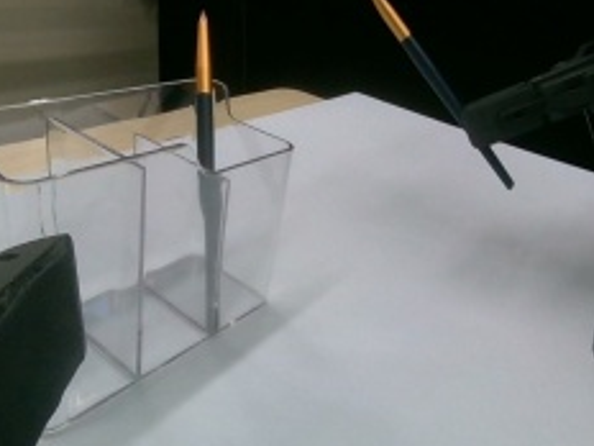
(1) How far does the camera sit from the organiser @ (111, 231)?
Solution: That's 17.7 cm.
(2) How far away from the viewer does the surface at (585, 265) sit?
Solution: About 37.5 cm.
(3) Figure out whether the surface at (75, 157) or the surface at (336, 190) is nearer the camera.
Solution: The surface at (75, 157), I think.
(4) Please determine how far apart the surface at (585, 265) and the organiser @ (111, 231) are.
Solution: Approximately 32.1 cm.
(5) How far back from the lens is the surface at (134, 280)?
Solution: 19.6 cm.
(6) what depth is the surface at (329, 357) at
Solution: 25.6 cm or so.
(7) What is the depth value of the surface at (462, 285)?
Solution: Approximately 32.9 cm.
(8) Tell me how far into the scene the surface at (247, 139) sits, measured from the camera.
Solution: Depth: 25.6 cm.
